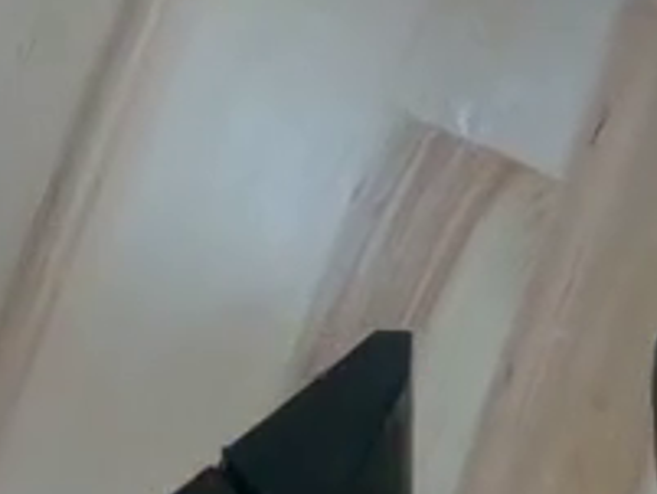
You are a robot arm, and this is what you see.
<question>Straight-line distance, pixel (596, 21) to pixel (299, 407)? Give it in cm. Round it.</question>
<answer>18 centimetres</answer>
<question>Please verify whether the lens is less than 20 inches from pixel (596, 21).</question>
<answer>yes</answer>
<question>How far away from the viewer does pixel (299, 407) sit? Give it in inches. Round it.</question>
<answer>3 inches</answer>
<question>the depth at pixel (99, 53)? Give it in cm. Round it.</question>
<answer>21 centimetres</answer>
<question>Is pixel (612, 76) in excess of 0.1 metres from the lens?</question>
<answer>yes</answer>
